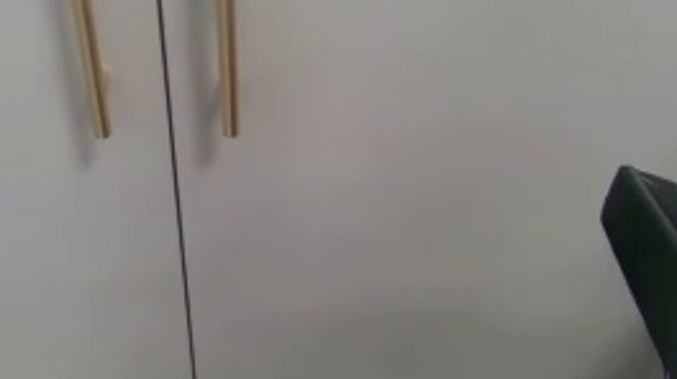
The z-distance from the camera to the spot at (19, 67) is 50.3 cm.
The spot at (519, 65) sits 55.0 cm from the camera.
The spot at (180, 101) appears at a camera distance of 53.4 cm.
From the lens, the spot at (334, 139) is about 57.0 cm away.
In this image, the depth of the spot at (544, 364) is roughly 76.3 cm.
